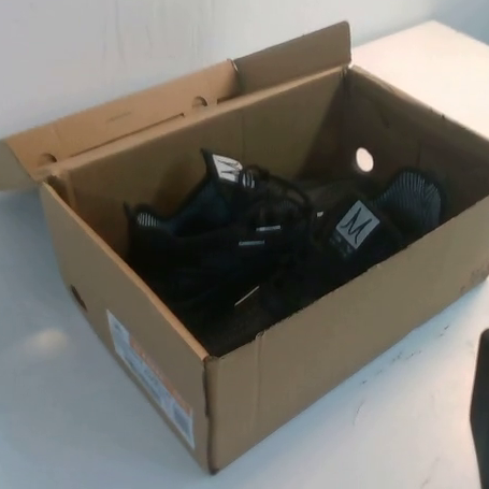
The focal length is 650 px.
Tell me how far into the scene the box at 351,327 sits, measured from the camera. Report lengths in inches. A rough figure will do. 18
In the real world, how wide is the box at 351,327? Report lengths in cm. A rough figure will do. 34
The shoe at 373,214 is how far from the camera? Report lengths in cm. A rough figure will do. 48
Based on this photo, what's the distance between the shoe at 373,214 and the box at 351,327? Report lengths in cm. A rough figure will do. 8
